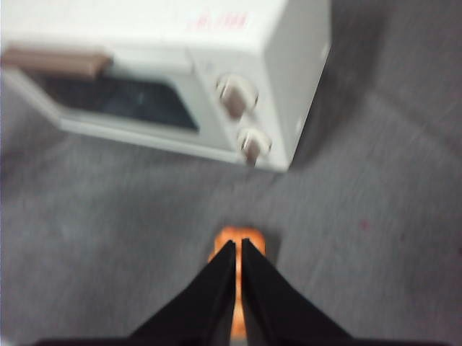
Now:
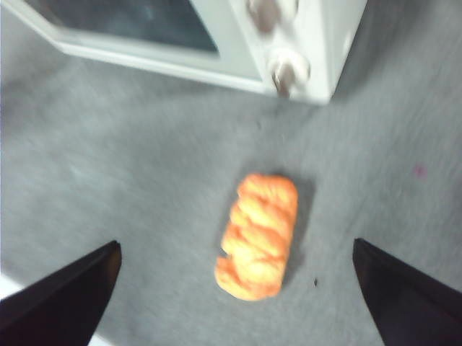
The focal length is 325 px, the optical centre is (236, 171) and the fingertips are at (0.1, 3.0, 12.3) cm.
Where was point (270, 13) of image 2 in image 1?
[238, 103]
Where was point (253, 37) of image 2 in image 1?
[226, 119]
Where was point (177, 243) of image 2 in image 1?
[157, 293]
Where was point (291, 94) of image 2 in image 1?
[256, 163]
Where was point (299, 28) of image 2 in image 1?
[260, 114]
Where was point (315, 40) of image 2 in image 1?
[272, 122]
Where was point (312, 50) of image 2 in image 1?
[270, 130]
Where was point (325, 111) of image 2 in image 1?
[286, 177]
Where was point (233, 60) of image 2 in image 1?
[210, 135]
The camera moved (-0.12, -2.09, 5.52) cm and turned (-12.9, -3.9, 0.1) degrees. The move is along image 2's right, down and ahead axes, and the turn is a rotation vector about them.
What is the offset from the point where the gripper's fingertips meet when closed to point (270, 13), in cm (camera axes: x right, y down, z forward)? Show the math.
In image 1: (238, 103)
Lens distortion: small
With the camera's turn undone = (238, 103) rotated by (12.9, 3.9, -0.1) degrees = (261, 21)
Shift in x = 261 - 270 = -9 px, too small to triangulate
Depth ~ 19.6 cm
Right of the camera = (x - centre x) * depth / focal length = (270 - 236) * 19.6 / 325 = 2.1 cm
Down from the camera = (y - centre y) * depth / focal length = (13 - 171) * 19.6 / 325 = -9.5 cm
From the fingertips = (right, down, depth) - fingertips = (2.1, -9.5, 19.6) - (0.1, 3.0, 12.3) = (2.0, -12.5, 7.3) cm
Between the fingers? no
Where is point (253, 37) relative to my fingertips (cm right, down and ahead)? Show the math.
In image 1: (226, 119)
Lens distortion: small
With the camera's turn undone = (226, 119) rotated by (12.9, 3.9, -0.1) degrees = (248, 40)
Shift in x = 248 - 253 = -5 px, too small to triangulate
Depth ~ 24.6 cm
Right of the camera = (x - centre x) * depth / focal length = (253 - 236) * 24.6 / 325 = 1.3 cm
Down from the camera = (y - centre y) * depth / focal length = (37 - 171) * 24.6 / 325 = -10.1 cm
From the fingertips = (right, down, depth) - fingertips = (1.3, -10.1, 24.6) - (0.1, 3.0, 12.3) = (1.2, -13.1, 12.3) cm
Between the fingers? no
